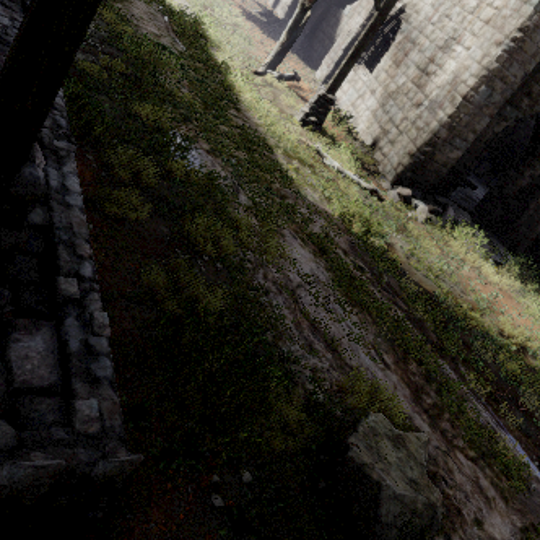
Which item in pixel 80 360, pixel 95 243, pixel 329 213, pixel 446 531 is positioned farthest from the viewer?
pixel 329 213

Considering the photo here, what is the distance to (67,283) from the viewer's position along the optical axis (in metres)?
4.65

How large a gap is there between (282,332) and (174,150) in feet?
13.6

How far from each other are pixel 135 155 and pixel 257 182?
2.53 meters

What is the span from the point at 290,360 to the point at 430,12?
15.5m

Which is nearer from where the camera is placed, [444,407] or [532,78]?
[444,407]

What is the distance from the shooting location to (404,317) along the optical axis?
8.83m

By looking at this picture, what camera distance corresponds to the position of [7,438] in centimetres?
358

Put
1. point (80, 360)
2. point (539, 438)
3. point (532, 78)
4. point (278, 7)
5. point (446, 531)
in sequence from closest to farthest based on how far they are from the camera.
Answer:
point (80, 360), point (446, 531), point (539, 438), point (532, 78), point (278, 7)

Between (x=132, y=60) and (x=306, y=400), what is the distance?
8.92 metres

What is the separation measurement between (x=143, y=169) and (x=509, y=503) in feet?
22.7

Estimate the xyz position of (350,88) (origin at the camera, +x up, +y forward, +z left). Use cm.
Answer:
(751, 2052, -332)

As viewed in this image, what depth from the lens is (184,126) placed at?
1044cm

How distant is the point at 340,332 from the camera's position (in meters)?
7.66

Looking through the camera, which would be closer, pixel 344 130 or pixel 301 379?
pixel 301 379

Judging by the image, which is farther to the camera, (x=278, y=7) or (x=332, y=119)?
(x=278, y=7)

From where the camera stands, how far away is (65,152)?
19.8ft

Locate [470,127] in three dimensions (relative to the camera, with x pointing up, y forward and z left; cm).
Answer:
(415, 1413, -589)

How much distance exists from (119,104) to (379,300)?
5.85 metres

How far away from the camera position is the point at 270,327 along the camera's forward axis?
23.1 ft

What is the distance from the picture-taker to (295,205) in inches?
403

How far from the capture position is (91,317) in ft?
14.9

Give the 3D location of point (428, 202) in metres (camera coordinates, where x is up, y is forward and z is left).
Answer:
(2.01, 14.96, -4.77)
